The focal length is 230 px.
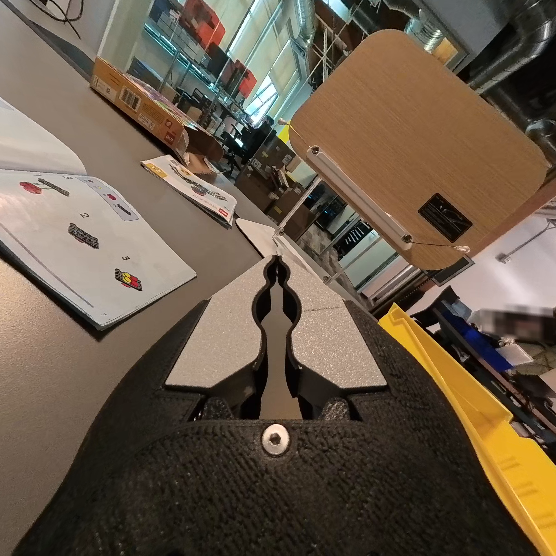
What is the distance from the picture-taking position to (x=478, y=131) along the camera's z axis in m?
0.343

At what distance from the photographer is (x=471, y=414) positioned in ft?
0.948

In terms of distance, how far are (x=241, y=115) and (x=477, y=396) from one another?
571.6 centimetres

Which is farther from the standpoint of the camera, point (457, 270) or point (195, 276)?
point (457, 270)

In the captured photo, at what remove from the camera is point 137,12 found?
96.09 inches

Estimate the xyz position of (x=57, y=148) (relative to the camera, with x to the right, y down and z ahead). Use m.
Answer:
(-0.190, -0.111, 0.201)

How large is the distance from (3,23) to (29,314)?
19.38 inches

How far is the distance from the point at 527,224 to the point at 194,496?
567.9cm

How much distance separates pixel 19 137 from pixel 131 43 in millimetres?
3724

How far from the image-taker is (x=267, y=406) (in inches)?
6.96

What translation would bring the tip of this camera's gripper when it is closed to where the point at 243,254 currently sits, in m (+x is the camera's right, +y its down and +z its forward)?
(-0.048, -0.020, 0.180)

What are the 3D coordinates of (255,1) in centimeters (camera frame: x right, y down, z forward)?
(-40.0, -486.4, 410.0)

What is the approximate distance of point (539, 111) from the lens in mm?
2545

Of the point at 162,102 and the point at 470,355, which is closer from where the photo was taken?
the point at 162,102

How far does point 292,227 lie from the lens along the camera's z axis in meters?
2.824

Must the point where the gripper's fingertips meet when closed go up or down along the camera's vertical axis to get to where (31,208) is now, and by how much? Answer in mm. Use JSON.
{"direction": "up", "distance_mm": 31}

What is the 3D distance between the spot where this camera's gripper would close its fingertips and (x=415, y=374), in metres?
0.103

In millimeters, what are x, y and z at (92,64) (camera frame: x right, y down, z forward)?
(-367, -422, 461)

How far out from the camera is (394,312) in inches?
10.16

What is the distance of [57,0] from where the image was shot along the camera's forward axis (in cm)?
222.9

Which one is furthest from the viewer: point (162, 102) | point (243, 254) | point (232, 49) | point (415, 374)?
point (232, 49)

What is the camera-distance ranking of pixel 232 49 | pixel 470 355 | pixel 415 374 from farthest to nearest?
pixel 232 49
pixel 470 355
pixel 415 374

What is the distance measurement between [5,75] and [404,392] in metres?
0.436

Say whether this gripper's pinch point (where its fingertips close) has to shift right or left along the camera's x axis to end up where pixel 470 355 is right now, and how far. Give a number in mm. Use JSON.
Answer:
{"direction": "right", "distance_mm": 1524}

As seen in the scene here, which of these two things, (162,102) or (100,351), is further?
(162,102)

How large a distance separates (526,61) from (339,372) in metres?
3.232

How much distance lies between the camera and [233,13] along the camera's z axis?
3.937 metres
